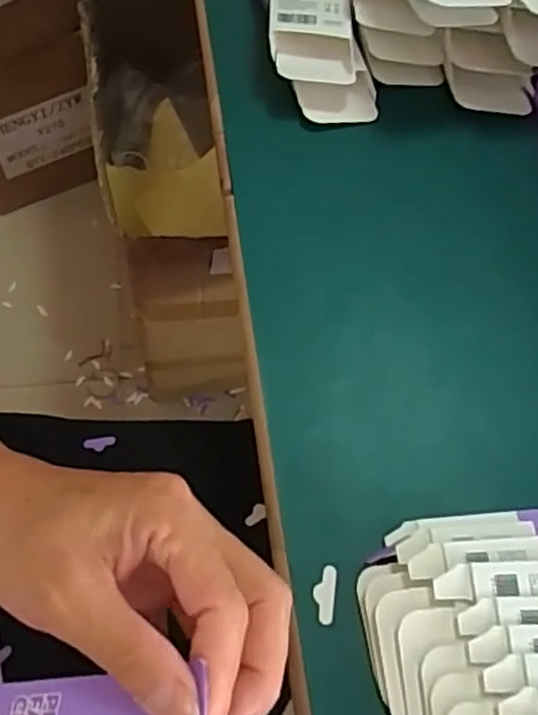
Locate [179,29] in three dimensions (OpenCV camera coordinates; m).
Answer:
(-0.128, -0.474, 0.914)

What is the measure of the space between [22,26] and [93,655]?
3.112 ft

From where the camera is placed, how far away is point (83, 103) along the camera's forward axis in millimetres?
1117

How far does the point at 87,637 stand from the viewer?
9.09 inches

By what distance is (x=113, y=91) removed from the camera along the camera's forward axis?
0.906m

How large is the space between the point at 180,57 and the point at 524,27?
64.3 cm

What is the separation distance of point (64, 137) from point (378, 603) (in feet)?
3.477

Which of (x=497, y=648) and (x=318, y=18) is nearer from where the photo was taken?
(x=497, y=648)

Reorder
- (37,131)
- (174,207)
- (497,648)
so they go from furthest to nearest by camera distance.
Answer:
(37,131) → (174,207) → (497,648)

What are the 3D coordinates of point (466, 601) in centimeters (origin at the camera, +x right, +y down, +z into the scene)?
(7.3, 9.1, 29.6)

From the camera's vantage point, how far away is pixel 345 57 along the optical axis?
41.2 centimetres

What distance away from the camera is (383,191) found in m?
0.440

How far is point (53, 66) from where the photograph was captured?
100.9 cm

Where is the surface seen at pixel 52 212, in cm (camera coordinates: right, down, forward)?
(-41.0, -27.5, 121.7)

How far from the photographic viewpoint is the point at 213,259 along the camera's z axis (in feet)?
2.474

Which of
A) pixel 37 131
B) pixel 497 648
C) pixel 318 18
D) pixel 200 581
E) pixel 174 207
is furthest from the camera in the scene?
pixel 37 131

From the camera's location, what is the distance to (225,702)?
9.13 inches

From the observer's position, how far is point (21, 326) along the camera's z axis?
1.152 metres

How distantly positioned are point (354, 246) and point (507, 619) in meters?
0.239

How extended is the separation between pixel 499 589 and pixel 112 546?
15.3cm

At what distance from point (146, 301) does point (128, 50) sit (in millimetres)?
415

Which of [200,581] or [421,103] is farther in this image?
[421,103]

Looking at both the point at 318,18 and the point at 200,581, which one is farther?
the point at 318,18
